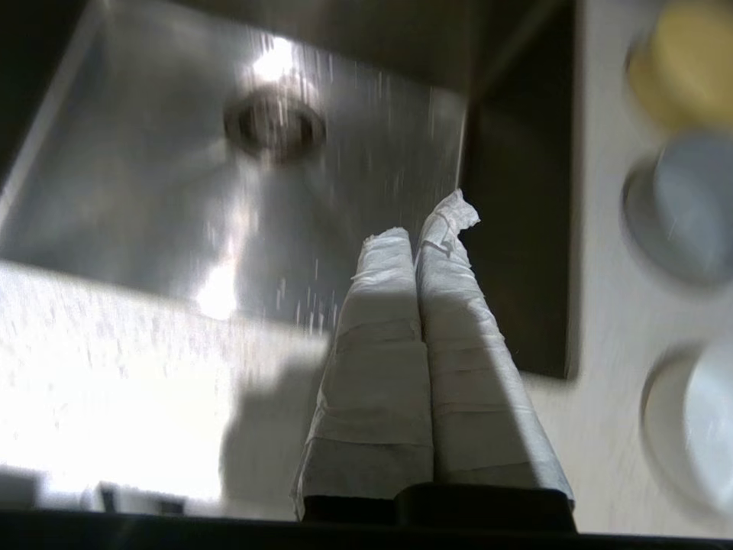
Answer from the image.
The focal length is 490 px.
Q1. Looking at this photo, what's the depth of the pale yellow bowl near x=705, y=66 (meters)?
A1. Around 0.397 m.

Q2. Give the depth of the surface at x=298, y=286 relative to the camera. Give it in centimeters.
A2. Around 53.0 cm.

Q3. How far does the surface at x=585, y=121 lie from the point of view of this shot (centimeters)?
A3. Around 41.5 cm.

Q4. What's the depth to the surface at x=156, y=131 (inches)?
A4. Around 21.3 in.

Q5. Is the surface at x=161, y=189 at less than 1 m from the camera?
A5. Yes.

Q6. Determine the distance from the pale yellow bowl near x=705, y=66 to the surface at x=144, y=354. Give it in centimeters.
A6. Around 46.8 cm.

